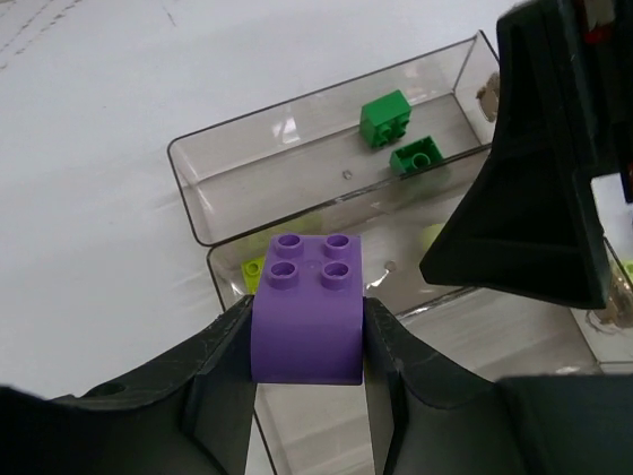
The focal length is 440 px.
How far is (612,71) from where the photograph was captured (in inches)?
5.19

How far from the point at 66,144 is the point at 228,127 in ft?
0.50

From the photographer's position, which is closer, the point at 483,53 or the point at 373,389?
the point at 373,389

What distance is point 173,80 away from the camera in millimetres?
368

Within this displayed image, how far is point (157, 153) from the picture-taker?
0.35 m

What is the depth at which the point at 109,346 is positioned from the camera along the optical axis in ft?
1.00

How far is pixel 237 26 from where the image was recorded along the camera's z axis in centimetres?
38.3

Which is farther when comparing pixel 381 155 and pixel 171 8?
pixel 171 8

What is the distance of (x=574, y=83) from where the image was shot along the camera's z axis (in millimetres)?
118

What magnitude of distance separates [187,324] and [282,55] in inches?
9.02

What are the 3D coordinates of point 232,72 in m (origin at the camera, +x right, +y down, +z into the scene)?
(-0.069, -0.134, 0.369)

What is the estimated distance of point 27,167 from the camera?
347 mm

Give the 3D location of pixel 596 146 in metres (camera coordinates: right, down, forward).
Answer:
(0.082, -0.027, 0.127)

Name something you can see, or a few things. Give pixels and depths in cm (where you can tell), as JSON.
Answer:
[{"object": "rounded purple plastic brick", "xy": [306, 291], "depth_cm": 12.9}, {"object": "unused bin", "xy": [314, 443], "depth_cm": 28.1}, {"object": "clear four-bin tray", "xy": [193, 162]}]

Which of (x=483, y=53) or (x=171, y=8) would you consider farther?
(x=171, y=8)

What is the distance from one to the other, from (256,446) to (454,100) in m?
0.30

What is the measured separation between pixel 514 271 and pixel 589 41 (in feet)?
0.28

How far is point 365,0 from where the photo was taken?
38.9cm
